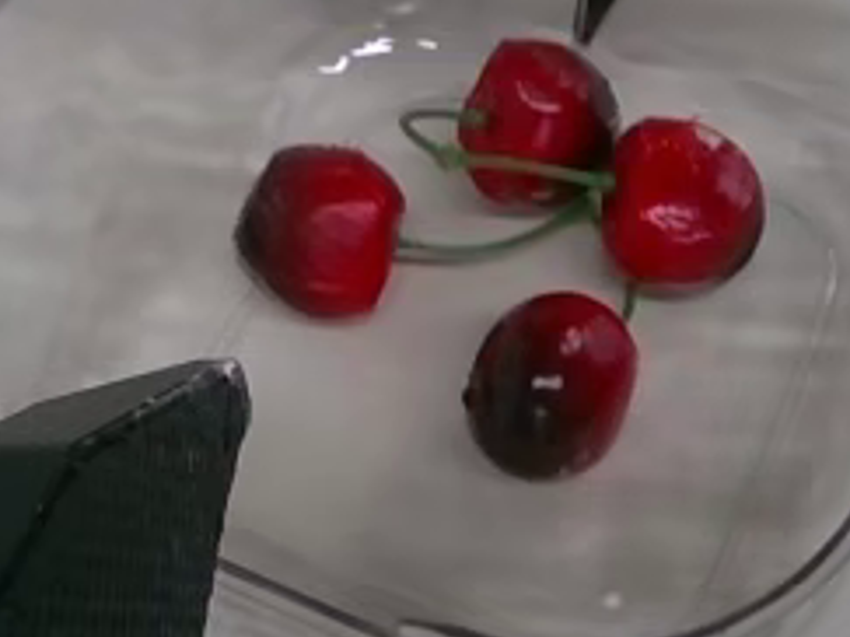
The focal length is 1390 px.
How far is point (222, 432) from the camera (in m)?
0.10
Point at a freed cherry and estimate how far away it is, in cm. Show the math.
Position in the image: (320, 225)
Endpoints: (285, 303), (359, 155)
Size in pixels = sqrt((359 - 285)**2 + (303 - 155)**2) = 165 px
True size ~ 3.0 cm
Depth = focal length * true size / size in pixels = 1390 * 3.0 / 165 = 25.3 cm
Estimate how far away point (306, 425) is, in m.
0.25
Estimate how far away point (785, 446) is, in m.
0.25
